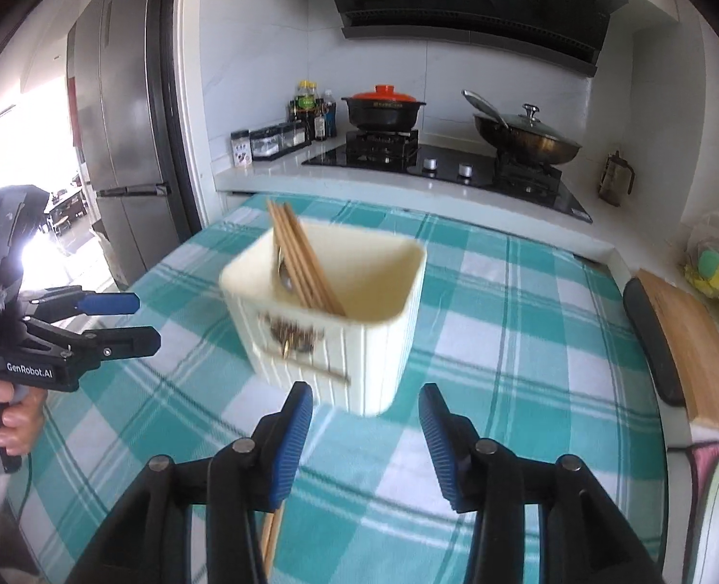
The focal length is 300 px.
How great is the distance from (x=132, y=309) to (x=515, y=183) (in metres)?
0.806

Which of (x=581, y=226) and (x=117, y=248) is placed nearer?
(x=581, y=226)

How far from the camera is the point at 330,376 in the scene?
238 millimetres

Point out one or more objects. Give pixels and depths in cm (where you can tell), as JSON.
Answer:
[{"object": "fridge", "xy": [123, 136]}, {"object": "wooden chopsticks", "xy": [271, 536], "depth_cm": 16.9}, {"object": "hood", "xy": [471, 11]}, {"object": "spoon", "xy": [284, 273], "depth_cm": 29.7}]

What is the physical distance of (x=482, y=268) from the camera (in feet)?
1.500

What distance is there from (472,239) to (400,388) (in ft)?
1.147

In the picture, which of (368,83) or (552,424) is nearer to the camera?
(552,424)

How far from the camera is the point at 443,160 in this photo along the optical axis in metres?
0.771

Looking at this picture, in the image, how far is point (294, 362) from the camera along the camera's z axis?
24.6 centimetres

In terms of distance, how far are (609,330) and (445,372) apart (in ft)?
0.991

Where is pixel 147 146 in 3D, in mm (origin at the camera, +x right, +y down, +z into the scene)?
(-665, -473, 674)

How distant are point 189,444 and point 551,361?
0.419 meters

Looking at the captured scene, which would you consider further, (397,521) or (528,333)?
(528,333)

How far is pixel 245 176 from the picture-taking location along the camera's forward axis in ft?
2.294

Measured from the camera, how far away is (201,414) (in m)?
0.258

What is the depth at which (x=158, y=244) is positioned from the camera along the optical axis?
3.119ft

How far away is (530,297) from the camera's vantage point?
40.0 cm

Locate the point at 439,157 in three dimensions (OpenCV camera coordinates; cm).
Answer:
(23.7, -40.5, 80.1)
